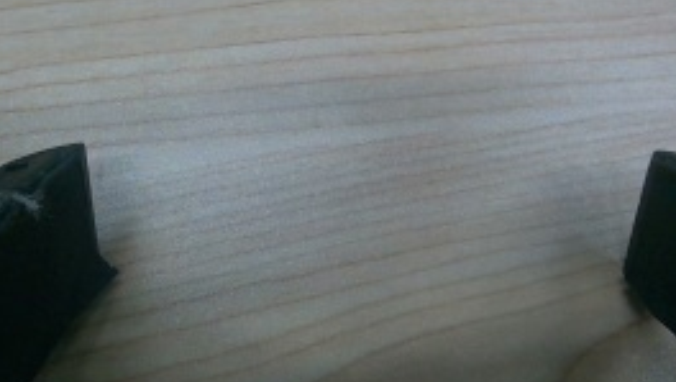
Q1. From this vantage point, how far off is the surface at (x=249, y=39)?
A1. It's 116 millimetres away.

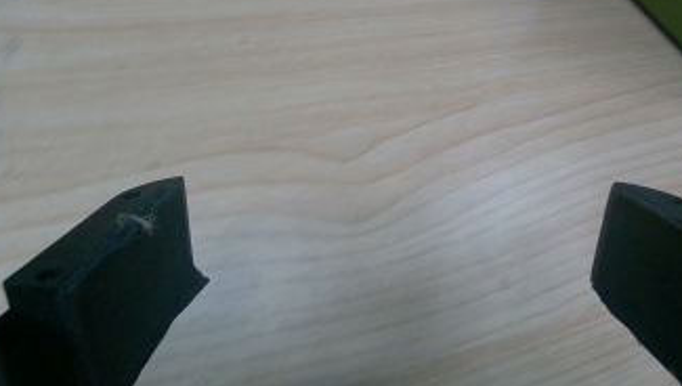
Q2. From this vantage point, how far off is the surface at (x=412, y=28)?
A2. It's 208 millimetres away.

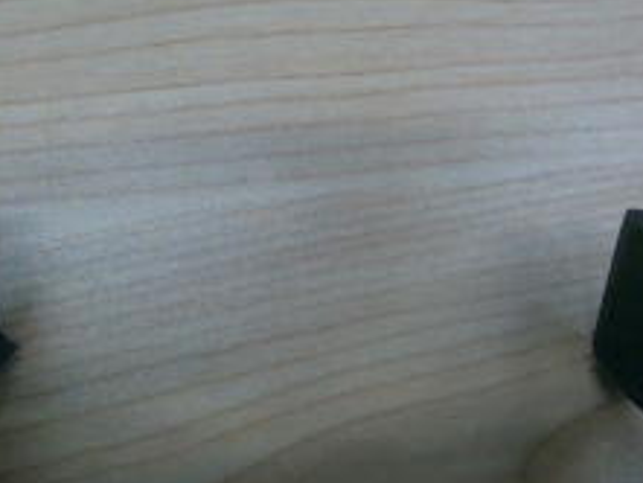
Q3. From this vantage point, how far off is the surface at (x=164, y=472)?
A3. It's 90 millimetres away.

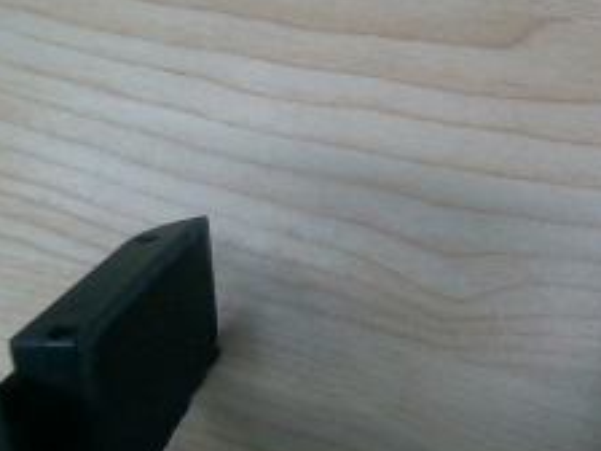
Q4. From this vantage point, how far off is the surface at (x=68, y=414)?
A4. It's 65 millimetres away.

